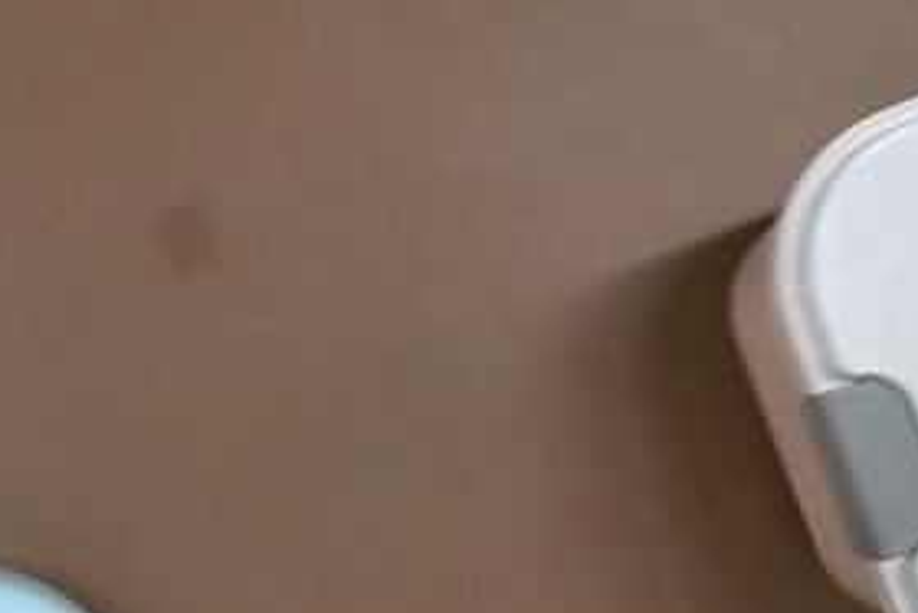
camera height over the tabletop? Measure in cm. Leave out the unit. 61
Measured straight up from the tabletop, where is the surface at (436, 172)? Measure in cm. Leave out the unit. 0
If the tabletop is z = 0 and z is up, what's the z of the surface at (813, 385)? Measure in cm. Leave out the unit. 15
